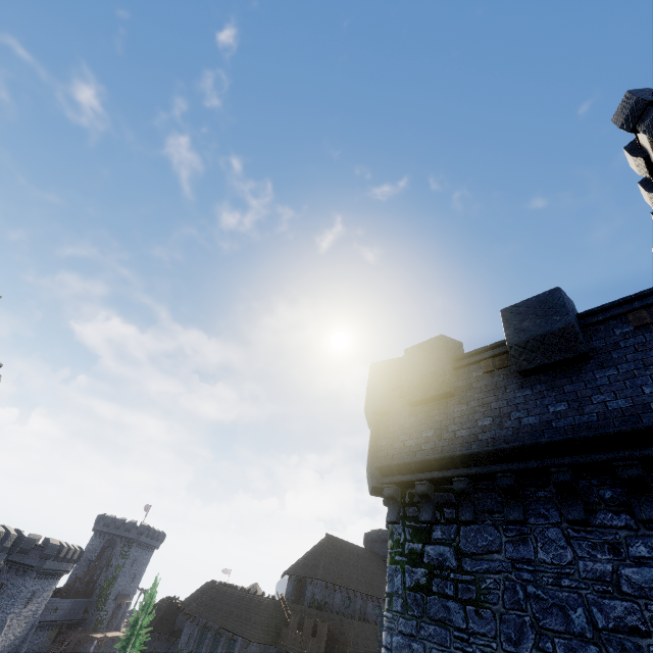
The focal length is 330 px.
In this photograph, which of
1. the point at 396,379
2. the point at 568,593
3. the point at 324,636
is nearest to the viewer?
the point at 568,593

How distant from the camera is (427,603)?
6727mm

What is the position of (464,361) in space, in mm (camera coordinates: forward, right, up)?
(8836, 3741, -953)

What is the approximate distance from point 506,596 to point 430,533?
183cm

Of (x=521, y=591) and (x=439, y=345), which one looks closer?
(x=521, y=591)

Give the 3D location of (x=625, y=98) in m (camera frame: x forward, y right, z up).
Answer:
(16.17, 14.83, 11.30)

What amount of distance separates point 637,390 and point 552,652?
4.48m

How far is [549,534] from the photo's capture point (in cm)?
593

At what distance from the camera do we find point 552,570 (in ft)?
18.4

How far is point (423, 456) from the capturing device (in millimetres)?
8117

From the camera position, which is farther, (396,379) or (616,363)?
(396,379)

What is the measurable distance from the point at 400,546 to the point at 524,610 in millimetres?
2783

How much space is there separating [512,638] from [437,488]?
2821 mm

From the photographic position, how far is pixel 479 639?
582 cm

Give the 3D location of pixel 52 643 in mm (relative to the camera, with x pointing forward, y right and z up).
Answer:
(52906, -44392, -51336)

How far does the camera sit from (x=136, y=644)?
125ft

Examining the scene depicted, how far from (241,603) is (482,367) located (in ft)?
138

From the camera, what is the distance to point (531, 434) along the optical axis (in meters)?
6.64

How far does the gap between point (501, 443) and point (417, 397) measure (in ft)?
7.98

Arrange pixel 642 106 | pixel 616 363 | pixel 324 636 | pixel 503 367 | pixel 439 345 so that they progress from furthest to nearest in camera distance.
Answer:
pixel 324 636
pixel 642 106
pixel 439 345
pixel 503 367
pixel 616 363

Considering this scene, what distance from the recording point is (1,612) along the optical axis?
132ft

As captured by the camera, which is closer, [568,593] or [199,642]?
[568,593]

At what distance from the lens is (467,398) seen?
8188mm
